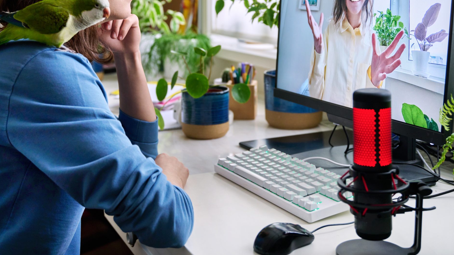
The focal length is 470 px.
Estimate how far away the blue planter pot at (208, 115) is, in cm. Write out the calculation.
Opposite edges: (212, 86), (212, 139)
Physical size parallel to the image plane ≈ 14.6 cm
Size in pixels = 139 - 86 = 53 px
Distance from the camera = focal length · physical size / size in pixels = 470 · 14.6 / 53 = 129.5 cm
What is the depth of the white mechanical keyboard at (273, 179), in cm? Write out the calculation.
Opposite edges: (229, 153), (344, 211)
Physical size parallel to the image plane ≈ 24.4 cm
Size in pixels = √((344 - 229)² + (211 - 153)²) = 129 px
Distance from the camera = focal length · physical size / size in pixels = 470 · 24.4 / 129 = 88.9 cm
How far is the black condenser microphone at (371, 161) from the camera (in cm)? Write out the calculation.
Opposite edges: (369, 88), (377, 240)
Physical size parallel to the image plane ≈ 18.7 cm
Size in pixels = √((377 - 369)² + (240 - 88)²) = 152 px
Distance from the camera = focal length · physical size / size in pixels = 470 · 18.7 / 152 = 57.8 cm
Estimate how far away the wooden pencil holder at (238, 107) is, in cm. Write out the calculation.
Opposite edges: (252, 80), (252, 119)
Physical size parallel to the image plane ≈ 12.5 cm
Size in pixels = 119 - 80 = 39 px
Distance from the camera = focal length · physical size / size in pixels = 470 · 12.5 / 39 = 150.6 cm
